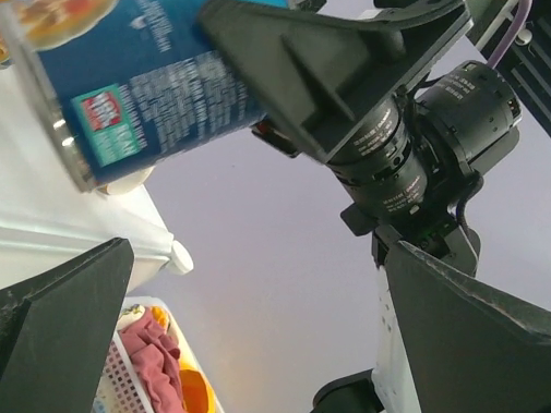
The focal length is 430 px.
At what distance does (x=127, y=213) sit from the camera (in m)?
0.39

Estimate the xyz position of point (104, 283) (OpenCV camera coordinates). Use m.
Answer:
(-0.051, 0.023, 0.126)

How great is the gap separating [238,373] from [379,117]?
0.75 meters

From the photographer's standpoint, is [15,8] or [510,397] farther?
[15,8]

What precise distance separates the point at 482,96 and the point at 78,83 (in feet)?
0.81

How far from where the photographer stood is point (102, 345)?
125 millimetres

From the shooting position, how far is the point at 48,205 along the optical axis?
0.26 metres

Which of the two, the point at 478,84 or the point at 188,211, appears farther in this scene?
the point at 188,211

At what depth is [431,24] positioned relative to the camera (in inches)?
7.75

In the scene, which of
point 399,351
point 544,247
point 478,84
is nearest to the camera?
point 478,84

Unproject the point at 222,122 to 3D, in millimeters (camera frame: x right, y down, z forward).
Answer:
(-24, -38, 189)

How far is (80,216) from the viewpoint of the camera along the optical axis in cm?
29.6

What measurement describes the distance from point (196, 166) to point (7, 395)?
34.55 inches

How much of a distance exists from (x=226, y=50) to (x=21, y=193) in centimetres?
16.2

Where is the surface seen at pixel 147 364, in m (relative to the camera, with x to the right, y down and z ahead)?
(-0.191, 0.236, 0.631)

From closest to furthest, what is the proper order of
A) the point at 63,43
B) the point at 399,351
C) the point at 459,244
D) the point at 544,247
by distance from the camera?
the point at 63,43, the point at 459,244, the point at 399,351, the point at 544,247

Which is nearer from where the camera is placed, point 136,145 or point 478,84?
point 136,145

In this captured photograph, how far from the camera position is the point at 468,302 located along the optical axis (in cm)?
9.3

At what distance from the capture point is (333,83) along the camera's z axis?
191mm

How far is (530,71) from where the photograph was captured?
7.795 ft

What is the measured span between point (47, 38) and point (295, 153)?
0.13 m

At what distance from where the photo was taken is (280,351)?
0.87m

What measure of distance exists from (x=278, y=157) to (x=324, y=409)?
1.834 feet
